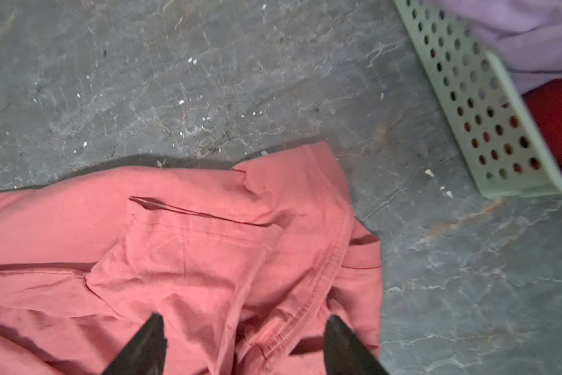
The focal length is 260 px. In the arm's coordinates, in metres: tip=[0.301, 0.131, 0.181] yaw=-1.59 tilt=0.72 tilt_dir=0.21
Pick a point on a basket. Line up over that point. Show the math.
Basket: pixel (510, 162)
Where the gripper would land: (278, 275)
Gap right in the picture ~ 0.178 m
Gap up in the picture ~ 0.081 m
Picture right, in the arm's axes = (cos(yaw), sin(yaw)) = (cos(-1.59), sin(-1.59)) = (-0.019, -1.000)
Picture up, in the arm's axes = (-sin(yaw), cos(yaw)) = (1.000, -0.019)
Move = gap right * picture right + gap up * picture up = 0.178 * (-0.019, -1.000) + 0.081 * (1.000, -0.019) = (0.078, -0.180) m
Target = tip + move = (0.301, 0.131) + (0.078, -0.180) = (0.379, -0.049) m
Length of the move = sqrt(0.078**2 + (-0.180)**2) = 0.196 m
Lined up before moving (within 0.02 m)? 0.196 >= 0.02, so no
